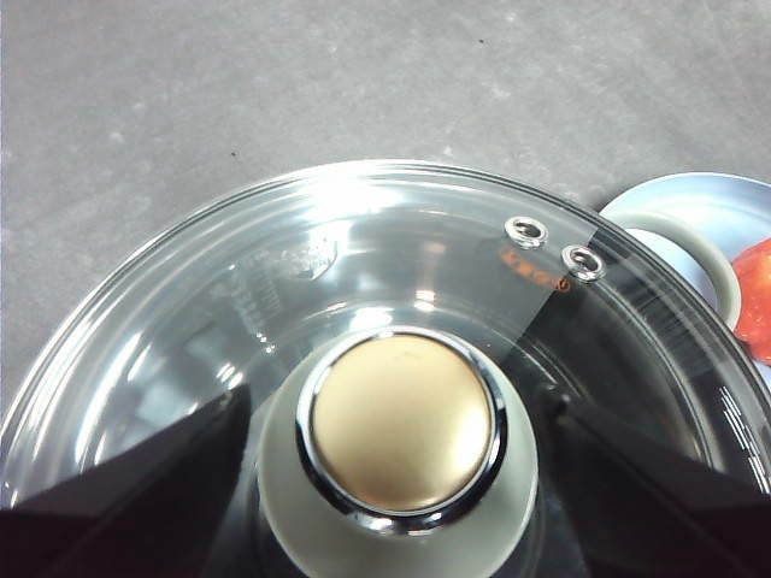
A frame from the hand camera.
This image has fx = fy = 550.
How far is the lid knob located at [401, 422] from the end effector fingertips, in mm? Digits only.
12
